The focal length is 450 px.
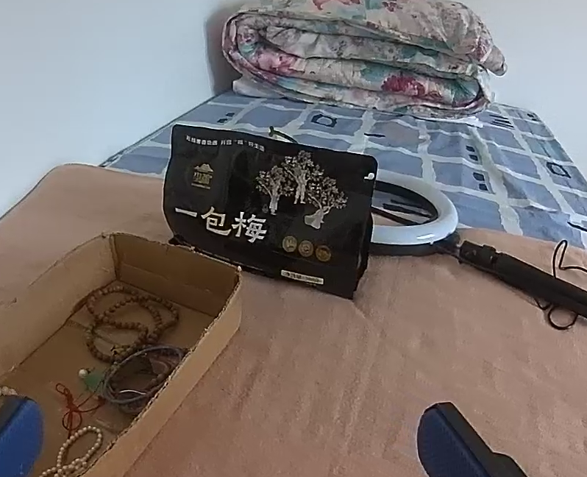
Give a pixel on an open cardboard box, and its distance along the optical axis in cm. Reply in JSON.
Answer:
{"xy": [179, 375], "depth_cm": 30.8}

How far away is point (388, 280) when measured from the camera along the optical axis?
0.519 m

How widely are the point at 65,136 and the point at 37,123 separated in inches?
2.96

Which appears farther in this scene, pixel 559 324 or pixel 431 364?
pixel 559 324

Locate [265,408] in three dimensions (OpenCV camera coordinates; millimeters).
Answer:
(-20, 139, 353)

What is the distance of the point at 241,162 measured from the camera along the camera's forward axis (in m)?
0.483

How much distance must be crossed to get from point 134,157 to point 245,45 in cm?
52.1

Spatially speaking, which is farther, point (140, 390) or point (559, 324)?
point (559, 324)

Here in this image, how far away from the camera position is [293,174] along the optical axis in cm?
46.5

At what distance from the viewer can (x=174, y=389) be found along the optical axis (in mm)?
315

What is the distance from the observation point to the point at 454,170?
0.867 metres

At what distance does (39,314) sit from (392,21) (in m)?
1.024

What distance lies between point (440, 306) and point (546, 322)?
0.137m

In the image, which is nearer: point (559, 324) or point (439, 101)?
point (559, 324)

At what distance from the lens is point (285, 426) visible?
33.8cm

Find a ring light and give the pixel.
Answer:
[415, 220]

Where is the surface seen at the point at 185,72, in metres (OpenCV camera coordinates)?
(-0.263, -0.425, 1.075)

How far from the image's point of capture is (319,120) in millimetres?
1060

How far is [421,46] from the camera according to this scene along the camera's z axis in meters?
1.050
